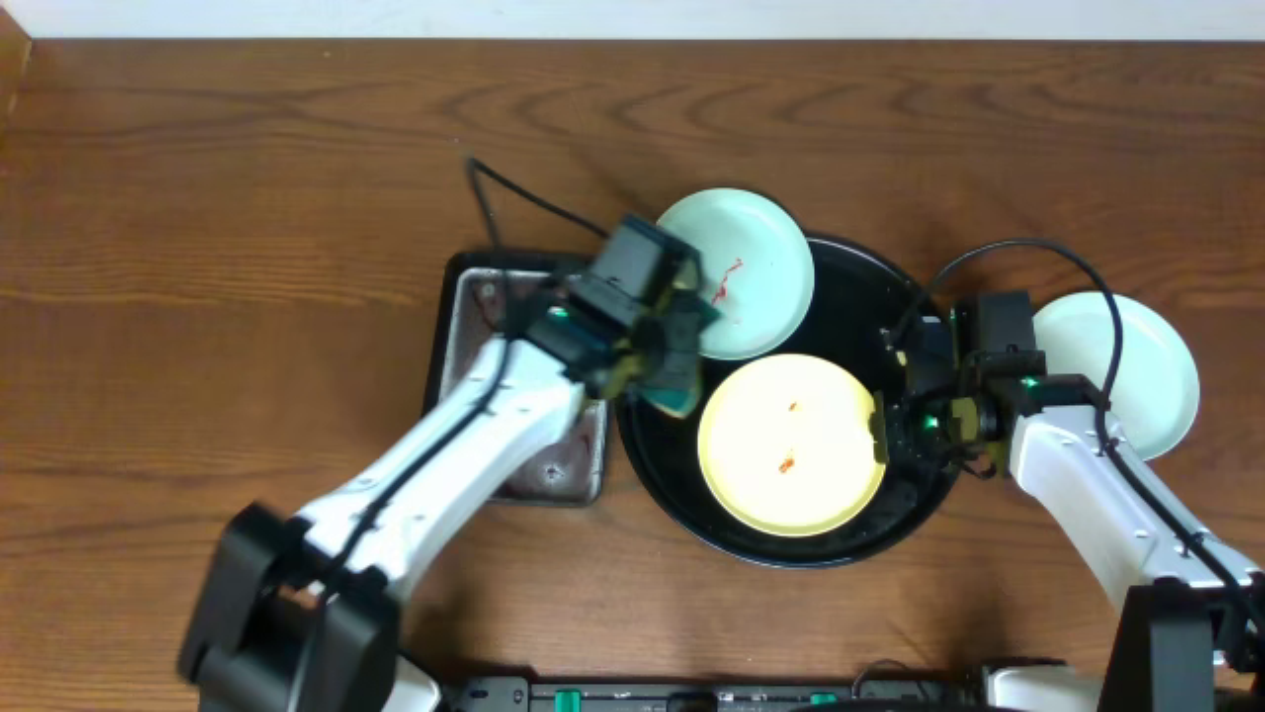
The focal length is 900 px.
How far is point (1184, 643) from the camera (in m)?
0.426
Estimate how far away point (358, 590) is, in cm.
42.1
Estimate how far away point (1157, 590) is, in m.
0.443
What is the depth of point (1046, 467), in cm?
58.1
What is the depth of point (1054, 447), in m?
0.573
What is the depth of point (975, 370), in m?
0.719
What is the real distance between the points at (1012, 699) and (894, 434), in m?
0.231
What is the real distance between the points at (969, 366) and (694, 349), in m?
0.217
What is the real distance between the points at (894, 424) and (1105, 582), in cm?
28.4
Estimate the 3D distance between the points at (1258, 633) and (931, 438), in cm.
31.9
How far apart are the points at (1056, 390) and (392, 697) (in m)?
0.496
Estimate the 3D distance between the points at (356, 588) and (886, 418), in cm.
50.9
